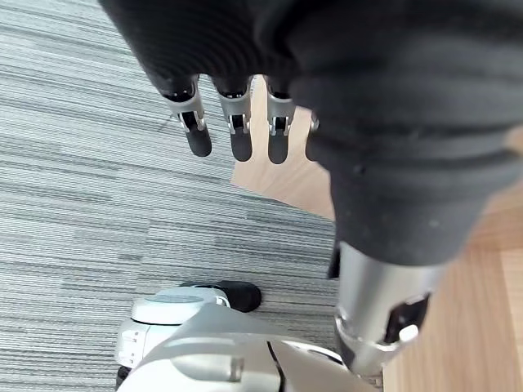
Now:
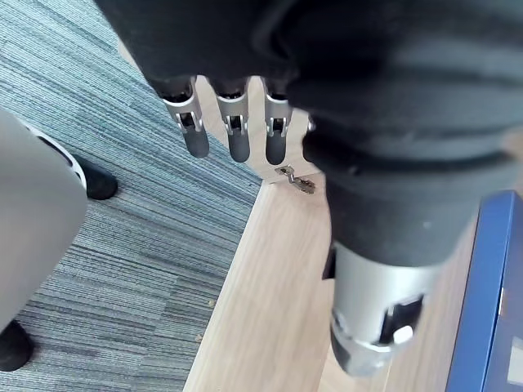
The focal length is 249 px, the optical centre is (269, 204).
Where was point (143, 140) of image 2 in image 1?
[265, 242]
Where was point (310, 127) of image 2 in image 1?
on the gripper
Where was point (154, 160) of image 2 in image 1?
[278, 255]
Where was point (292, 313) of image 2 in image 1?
[467, 368]
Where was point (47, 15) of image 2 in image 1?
[171, 175]
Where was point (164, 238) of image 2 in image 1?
[312, 325]
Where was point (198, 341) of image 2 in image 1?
out of view
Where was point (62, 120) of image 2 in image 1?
[207, 251]
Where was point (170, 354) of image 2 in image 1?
out of view
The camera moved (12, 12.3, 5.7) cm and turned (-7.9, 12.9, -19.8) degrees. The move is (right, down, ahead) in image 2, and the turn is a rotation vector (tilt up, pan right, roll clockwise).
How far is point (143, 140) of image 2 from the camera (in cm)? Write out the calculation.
Match in image 1: (265, 242)
Lens distortion: small
With the camera's turn undone = (265, 242) rotated by (7.9, -12.9, 19.8) degrees = (202, 195)
Disparity in x = 202 - 143 = 59 px
Pixels from centre = 202 - 269 = -67 px
Depth = (focal length * move right - pixels from centre * move ahead) / disparity = (249 * 12 - (-67) * 5.7) / 59 = (2988 - (-381.9)) / 59 = 3369.9 / 59 = 57.1 cm
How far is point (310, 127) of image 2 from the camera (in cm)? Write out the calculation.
Match in image 1: it moves with the camera, so can't triangulate
Estimated depth: about 5.8 cm
